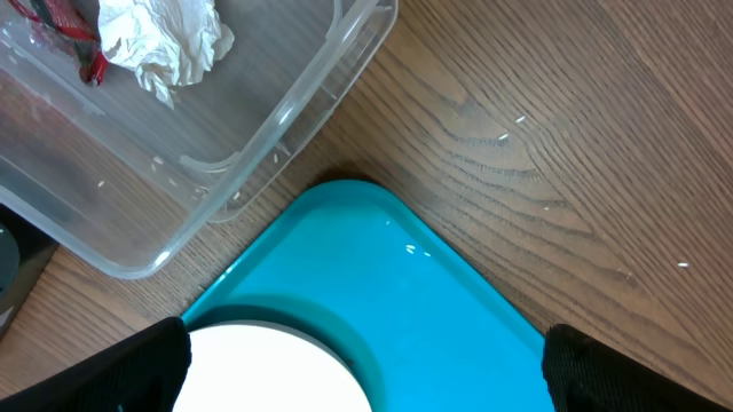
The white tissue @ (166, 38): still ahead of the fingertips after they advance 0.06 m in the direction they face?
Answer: Yes
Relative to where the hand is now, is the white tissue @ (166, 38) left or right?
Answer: For the white tissue @ (166, 38), it's left.
